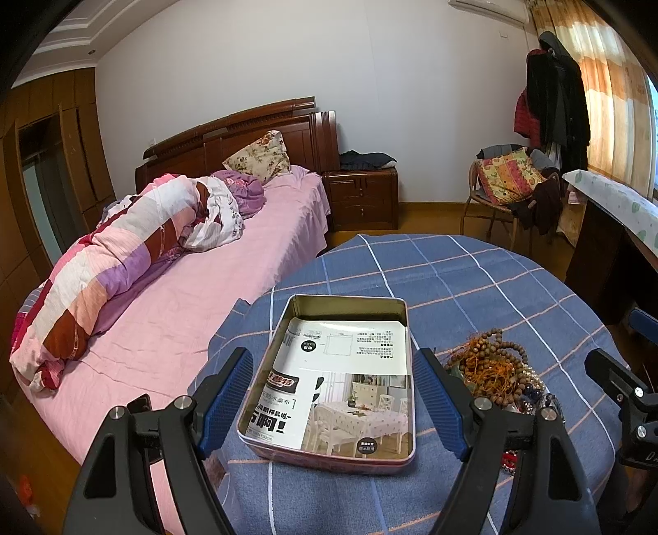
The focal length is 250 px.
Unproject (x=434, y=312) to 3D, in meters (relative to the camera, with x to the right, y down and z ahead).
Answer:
(0.147, 0.040, 0.340)

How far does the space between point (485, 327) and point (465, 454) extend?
0.983 feet

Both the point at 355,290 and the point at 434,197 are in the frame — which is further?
the point at 434,197

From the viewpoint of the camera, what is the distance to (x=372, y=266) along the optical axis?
0.434 meters

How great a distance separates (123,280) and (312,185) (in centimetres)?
121.8

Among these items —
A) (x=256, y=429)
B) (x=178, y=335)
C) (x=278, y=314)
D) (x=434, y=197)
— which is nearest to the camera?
(x=256, y=429)

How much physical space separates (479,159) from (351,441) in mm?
1768

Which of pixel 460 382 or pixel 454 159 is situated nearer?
pixel 460 382

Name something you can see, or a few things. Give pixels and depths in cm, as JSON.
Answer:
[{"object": "open pink tin", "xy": [329, 447], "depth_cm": 20.3}, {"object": "pink bed", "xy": [173, 296], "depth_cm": 69.1}]

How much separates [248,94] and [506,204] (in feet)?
6.857

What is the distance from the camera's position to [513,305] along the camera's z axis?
1.054ft

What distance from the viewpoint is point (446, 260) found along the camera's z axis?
0.427m

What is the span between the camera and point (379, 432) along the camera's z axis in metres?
0.212

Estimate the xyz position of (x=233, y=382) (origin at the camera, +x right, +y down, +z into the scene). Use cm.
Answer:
(-3.8, 3.9, 8.9)

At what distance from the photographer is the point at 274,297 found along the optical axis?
0.394m

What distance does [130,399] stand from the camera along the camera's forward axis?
1.274 feet

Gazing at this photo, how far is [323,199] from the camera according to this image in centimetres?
162.4

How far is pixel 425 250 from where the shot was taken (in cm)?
45.9
